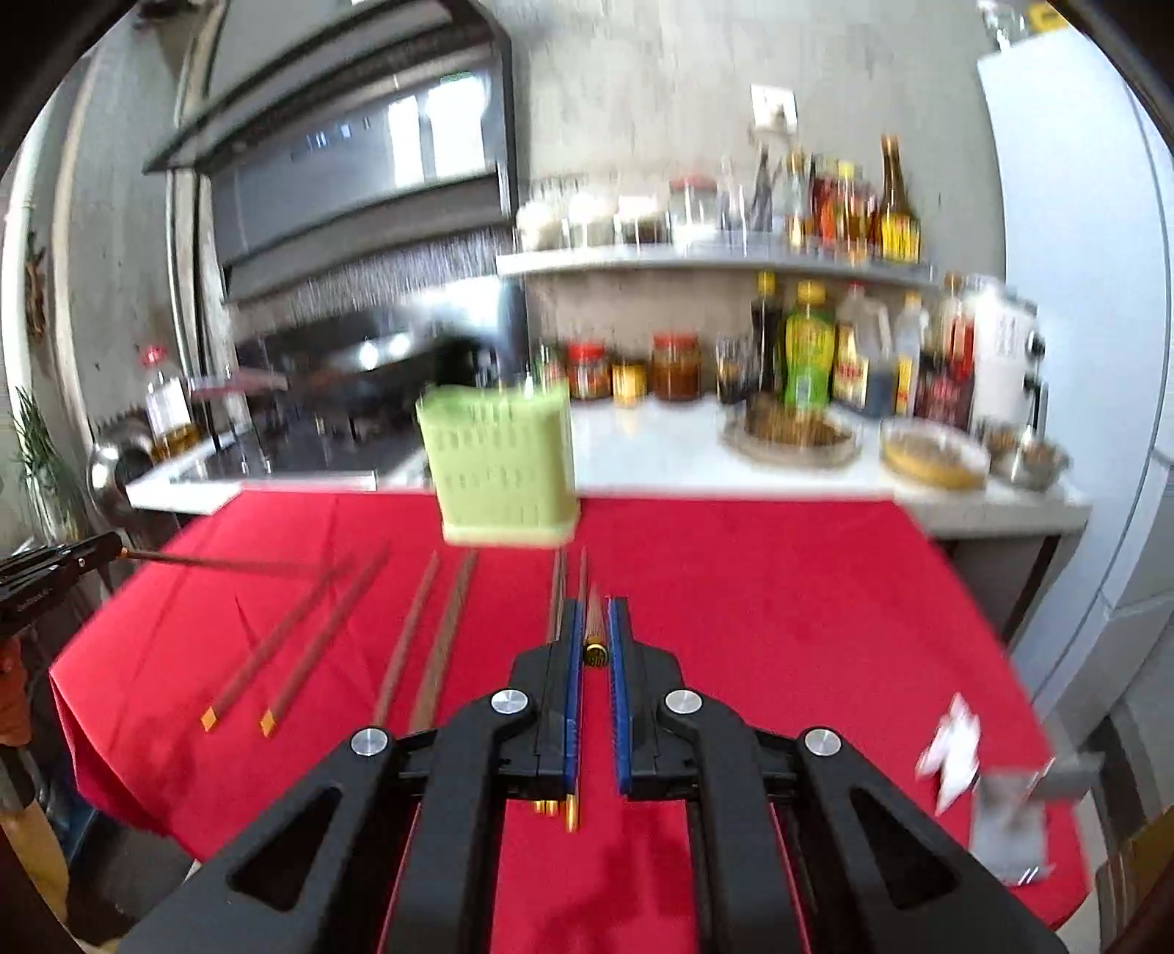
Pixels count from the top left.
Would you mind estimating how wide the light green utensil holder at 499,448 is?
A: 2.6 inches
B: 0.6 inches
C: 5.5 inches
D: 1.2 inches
C
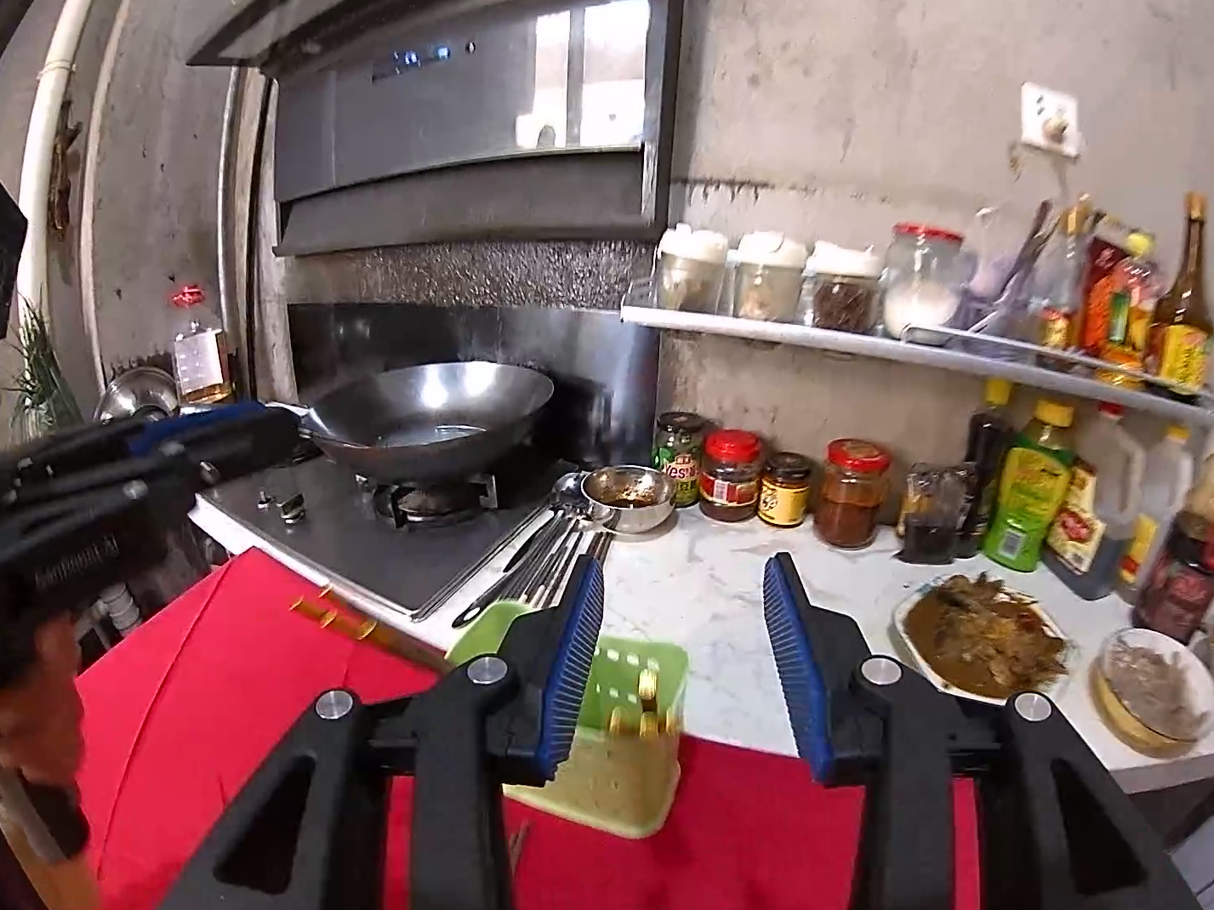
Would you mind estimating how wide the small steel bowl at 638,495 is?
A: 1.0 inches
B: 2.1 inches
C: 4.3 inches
C
